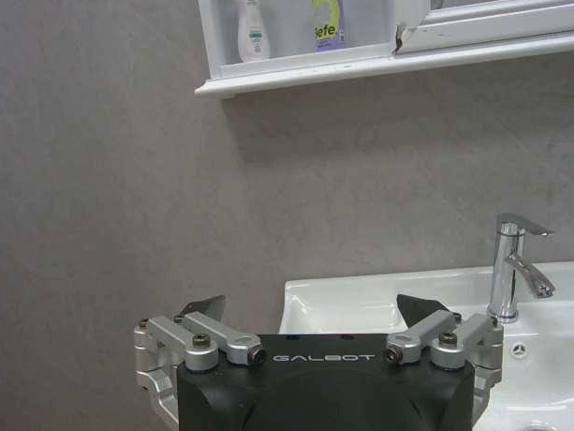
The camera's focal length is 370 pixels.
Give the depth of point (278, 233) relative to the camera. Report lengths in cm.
About 72.4 cm
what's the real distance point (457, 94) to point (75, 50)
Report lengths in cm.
About 68.7 cm
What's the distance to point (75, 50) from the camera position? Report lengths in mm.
About 673 mm
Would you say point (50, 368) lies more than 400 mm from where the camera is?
Yes
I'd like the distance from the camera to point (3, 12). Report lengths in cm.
About 66.9 cm
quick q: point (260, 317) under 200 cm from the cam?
Yes
